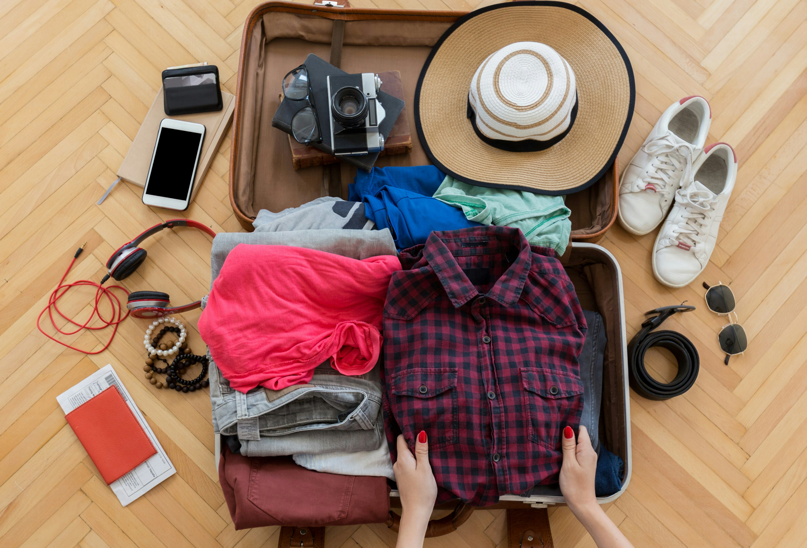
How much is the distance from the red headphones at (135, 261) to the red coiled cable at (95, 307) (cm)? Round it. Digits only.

11

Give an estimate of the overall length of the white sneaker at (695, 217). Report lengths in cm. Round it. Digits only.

25

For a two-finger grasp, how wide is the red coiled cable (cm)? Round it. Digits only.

14

